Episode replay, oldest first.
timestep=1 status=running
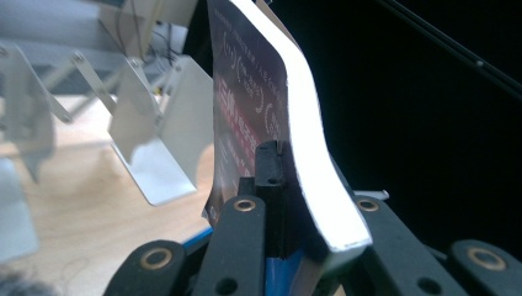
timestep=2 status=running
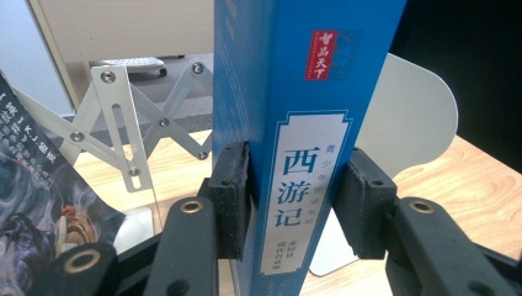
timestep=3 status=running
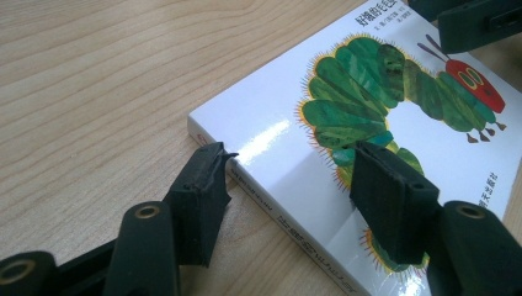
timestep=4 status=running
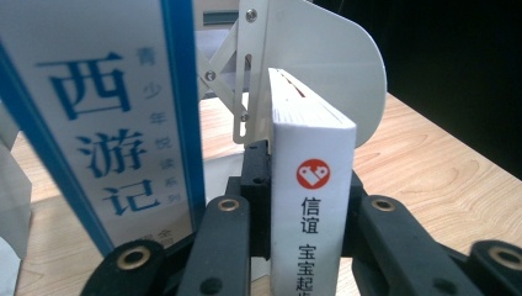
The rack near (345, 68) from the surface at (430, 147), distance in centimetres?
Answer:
Approx. 27.2 cm
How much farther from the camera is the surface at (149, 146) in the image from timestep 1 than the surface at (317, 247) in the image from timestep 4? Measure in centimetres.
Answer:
39.9 cm
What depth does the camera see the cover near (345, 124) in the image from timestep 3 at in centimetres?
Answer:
Approx. 11.0 cm
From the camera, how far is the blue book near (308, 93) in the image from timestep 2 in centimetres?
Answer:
Approx. 6.6 cm
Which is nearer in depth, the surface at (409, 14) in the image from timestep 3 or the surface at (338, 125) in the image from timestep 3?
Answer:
The surface at (338, 125) in the image from timestep 3
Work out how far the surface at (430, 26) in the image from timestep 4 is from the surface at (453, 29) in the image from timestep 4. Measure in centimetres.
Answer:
Approx. 10.3 cm
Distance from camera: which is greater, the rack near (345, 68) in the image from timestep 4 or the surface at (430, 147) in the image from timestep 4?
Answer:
The surface at (430, 147) in the image from timestep 4
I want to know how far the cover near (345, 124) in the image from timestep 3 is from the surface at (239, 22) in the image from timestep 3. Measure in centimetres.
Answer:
Approx. 9.6 cm
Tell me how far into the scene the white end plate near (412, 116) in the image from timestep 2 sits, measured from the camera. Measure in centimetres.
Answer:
Approx. 21.6 cm
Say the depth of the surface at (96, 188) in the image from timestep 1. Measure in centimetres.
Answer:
Approx. 36.7 cm
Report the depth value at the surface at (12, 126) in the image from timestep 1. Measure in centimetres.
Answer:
Approx. 31.3 cm
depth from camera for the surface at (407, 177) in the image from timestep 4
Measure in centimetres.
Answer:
Approx. 30.7 cm
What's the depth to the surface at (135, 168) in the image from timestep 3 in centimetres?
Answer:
Approx. 10.9 cm
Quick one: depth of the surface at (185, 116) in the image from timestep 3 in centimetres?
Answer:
Approx. 12.4 cm
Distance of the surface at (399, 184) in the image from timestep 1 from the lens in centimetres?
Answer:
Approx. 115.1 cm
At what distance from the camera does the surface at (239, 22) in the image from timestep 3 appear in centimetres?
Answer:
Approx. 16.1 cm
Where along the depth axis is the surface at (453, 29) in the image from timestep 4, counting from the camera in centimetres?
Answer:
Approx. 96.5 cm
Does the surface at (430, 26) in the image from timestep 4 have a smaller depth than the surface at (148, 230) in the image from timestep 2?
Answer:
No
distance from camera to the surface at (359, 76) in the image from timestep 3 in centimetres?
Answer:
Approx. 14.2 cm
